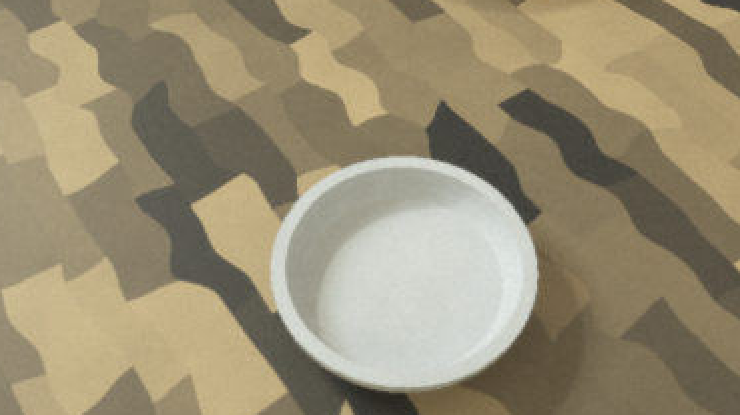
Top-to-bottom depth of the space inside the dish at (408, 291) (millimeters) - 10 mm
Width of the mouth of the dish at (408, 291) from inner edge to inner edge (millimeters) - 71 mm
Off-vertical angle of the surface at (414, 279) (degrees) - 90 degrees
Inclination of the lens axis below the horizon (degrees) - 54 degrees
